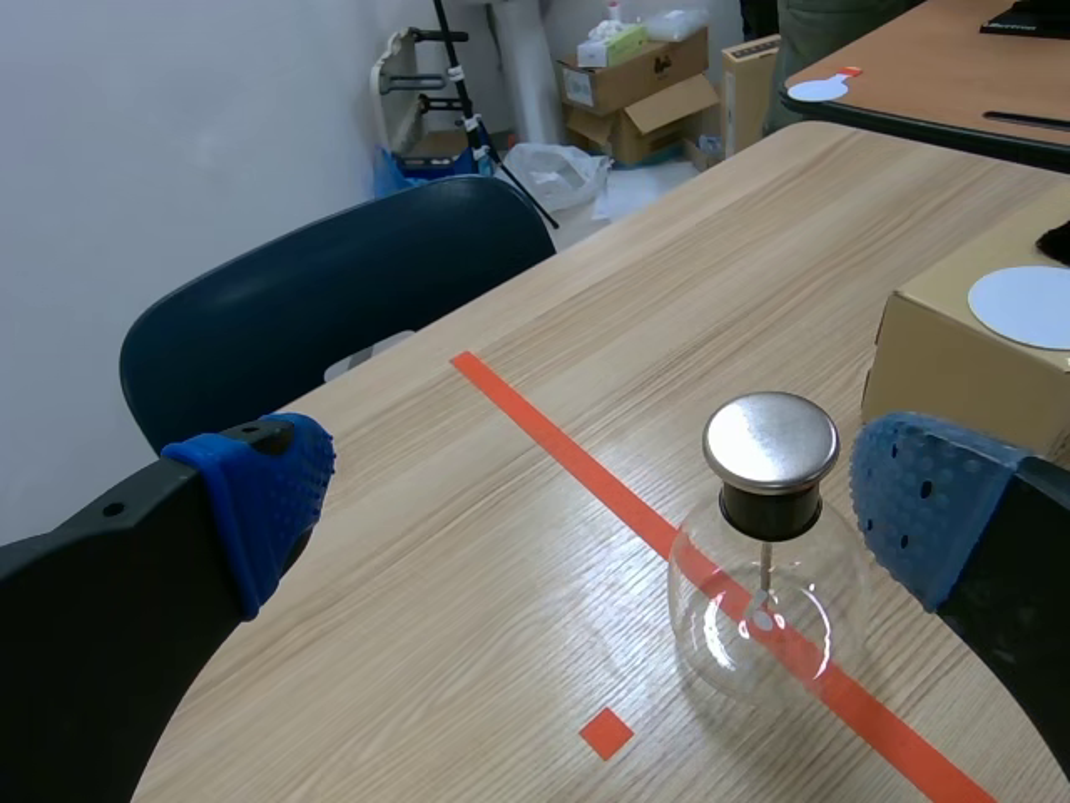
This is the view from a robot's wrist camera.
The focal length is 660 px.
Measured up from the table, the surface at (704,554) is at 3.3 in.
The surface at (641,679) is 0.0 in above the table.
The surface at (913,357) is 2.6 in above the table.
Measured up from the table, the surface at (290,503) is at 10.8 in.
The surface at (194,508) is 11.4 in above the table.
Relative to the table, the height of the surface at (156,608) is 11.2 in.
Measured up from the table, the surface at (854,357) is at 0.0 in.
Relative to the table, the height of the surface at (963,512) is 10.8 in.
